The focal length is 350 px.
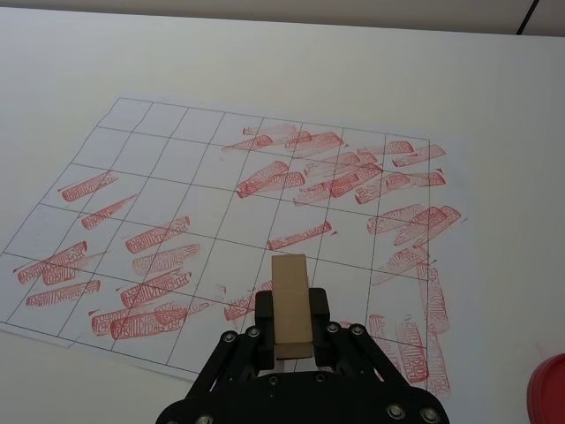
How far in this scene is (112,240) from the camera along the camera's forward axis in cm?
22.5

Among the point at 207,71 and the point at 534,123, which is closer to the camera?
the point at 534,123

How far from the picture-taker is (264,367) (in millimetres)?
142

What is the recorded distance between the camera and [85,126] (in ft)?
0.928

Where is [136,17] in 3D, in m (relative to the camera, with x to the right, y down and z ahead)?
(-0.157, -0.212, 0.375)

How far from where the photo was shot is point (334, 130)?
27.2 cm

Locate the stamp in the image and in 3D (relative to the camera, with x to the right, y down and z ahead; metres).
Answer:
(290, 309), at (0.004, 0.044, 0.155)

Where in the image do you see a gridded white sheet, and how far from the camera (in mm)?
[204, 203], 238 mm

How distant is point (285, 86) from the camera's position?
301 mm

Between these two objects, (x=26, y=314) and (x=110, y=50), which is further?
(x=110, y=50)

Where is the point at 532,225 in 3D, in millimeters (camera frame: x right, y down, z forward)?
(162, 9, 221)

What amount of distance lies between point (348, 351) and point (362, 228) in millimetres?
101

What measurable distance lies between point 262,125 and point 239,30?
5.59 inches

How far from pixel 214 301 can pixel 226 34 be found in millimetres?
277

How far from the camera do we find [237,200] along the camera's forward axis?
238 millimetres

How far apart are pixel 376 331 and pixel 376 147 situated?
0.136 m

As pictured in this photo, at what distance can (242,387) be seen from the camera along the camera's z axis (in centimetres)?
11.2

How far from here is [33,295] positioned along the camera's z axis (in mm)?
207

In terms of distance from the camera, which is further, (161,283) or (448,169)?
(448,169)
